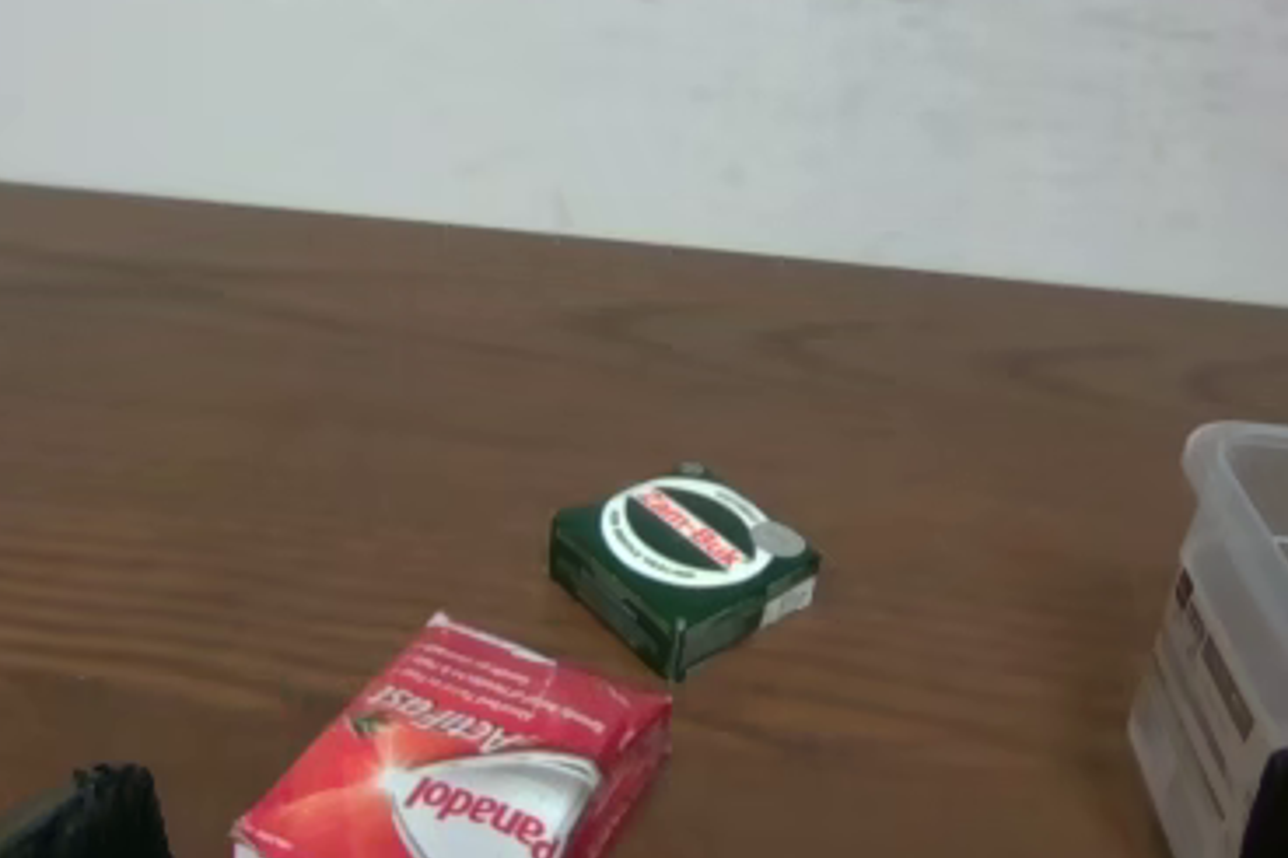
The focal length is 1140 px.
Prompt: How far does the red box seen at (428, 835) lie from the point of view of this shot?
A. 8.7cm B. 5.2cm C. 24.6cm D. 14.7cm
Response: C. 24.6cm

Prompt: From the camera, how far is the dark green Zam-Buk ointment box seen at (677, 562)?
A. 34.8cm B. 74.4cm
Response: A. 34.8cm

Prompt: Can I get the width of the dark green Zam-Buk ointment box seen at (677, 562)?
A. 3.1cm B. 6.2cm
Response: B. 6.2cm

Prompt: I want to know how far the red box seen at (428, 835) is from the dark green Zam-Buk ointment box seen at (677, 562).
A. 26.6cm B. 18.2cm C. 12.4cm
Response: C. 12.4cm

